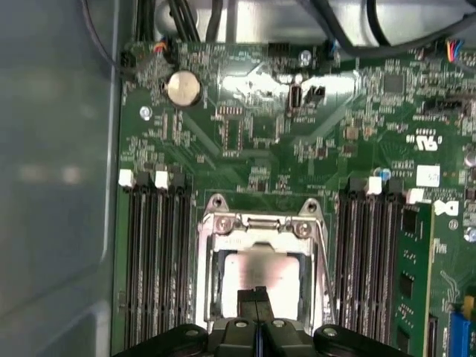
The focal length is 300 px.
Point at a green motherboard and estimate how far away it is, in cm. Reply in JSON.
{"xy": [253, 149], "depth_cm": 17.6}
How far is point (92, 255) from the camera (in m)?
0.161
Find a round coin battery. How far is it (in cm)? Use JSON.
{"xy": [184, 88], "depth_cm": 17.2}
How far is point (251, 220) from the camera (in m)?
0.171
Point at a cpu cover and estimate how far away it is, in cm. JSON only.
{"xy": [260, 222], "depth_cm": 17.0}
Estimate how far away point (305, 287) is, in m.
0.170
